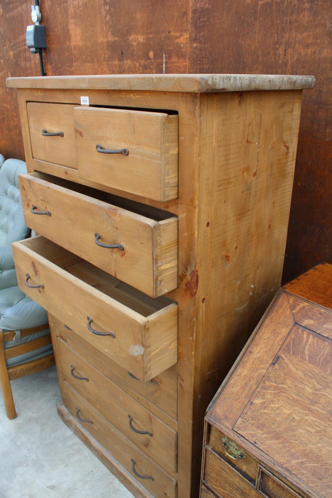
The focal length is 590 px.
nearest to cam (the metal drawer handle located at (111, 152)|the point at (313, 218)) ... metal drawer handle located at (111, 152)
the bureau drawer located at (100, 307) z distance from camera (feet) ... 5.8
the point at (116, 26) distance to camera (feet) ... 8.6
